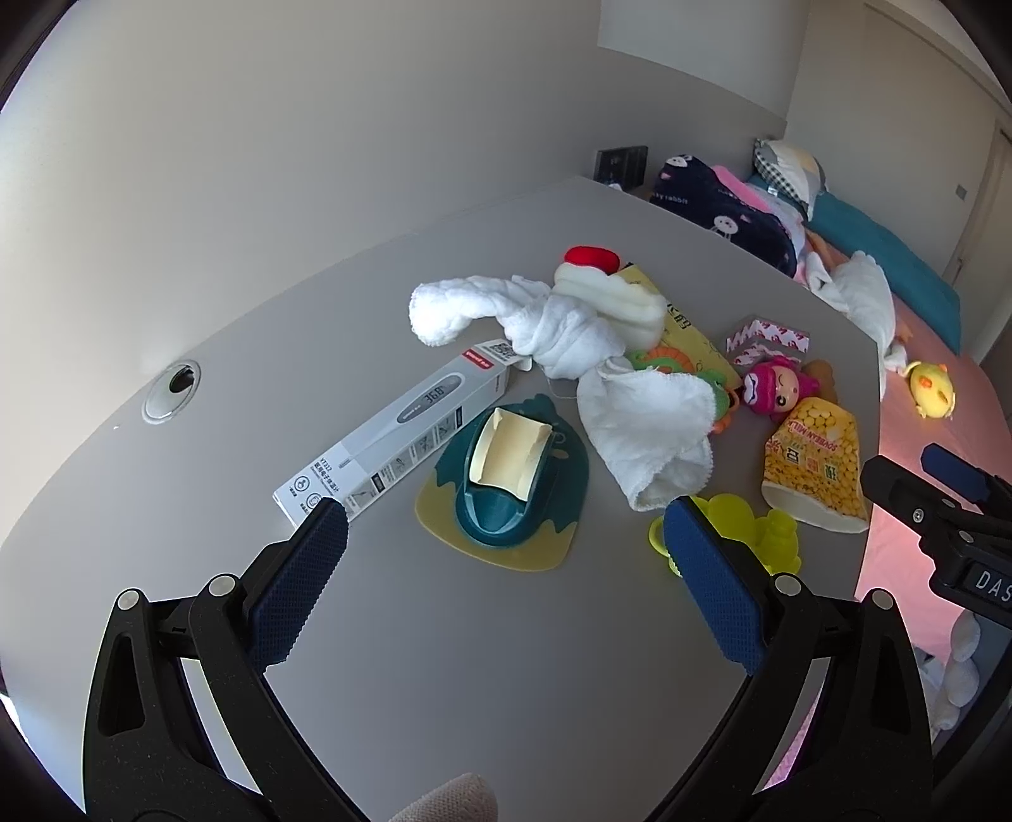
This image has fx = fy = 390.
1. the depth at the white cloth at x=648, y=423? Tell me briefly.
About 0.193 metres from the camera.
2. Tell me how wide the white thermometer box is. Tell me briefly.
Around 0.033 metres, I'd say.
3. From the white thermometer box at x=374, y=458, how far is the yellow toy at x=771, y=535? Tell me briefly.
roughly 0.204 metres
